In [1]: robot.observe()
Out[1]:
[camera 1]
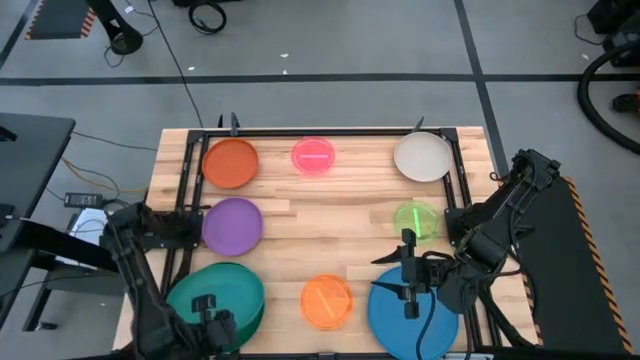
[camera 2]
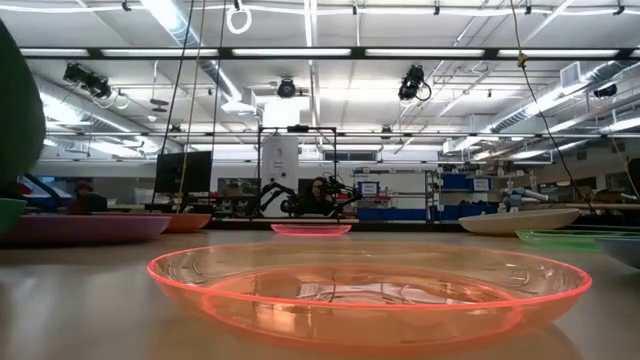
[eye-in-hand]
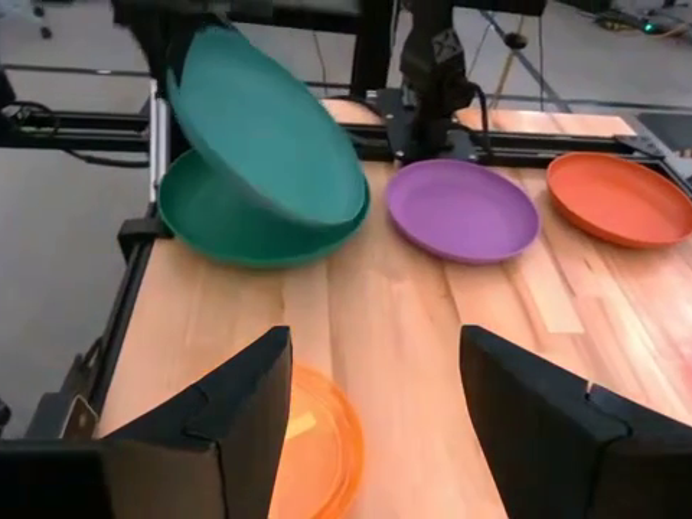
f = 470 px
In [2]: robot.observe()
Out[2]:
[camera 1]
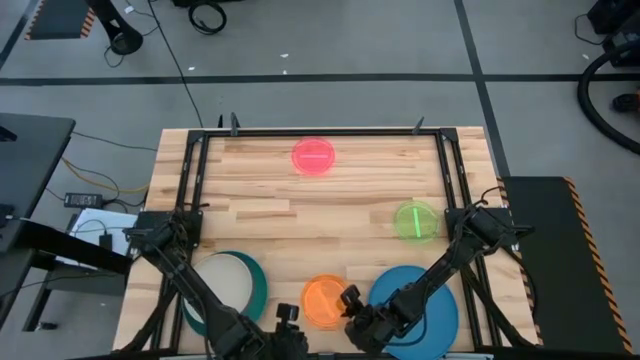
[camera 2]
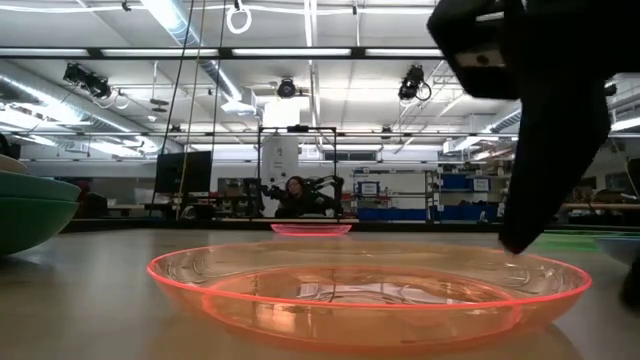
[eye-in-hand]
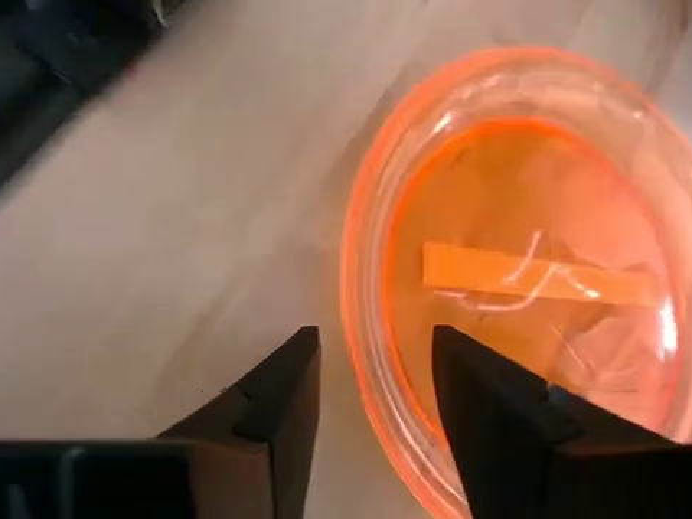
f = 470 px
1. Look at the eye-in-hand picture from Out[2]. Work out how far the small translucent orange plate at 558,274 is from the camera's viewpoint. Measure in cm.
15.6 cm
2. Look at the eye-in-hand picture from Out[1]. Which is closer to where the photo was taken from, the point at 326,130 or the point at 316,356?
The point at 316,356
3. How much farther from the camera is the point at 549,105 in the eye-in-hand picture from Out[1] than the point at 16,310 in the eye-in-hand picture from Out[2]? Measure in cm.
272.4 cm
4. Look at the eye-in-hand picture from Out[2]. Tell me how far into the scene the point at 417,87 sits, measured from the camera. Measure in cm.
14.8 cm
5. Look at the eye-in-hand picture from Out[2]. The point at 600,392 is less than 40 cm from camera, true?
Yes
